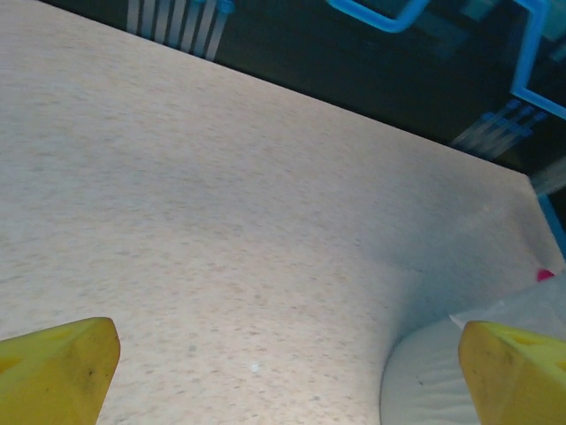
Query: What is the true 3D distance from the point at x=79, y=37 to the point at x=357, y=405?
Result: approx. 54.8 cm
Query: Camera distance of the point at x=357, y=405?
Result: approx. 36.2 cm
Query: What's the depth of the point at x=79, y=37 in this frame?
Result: approx. 43.3 cm
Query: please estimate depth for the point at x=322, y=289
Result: approx. 41.1 cm
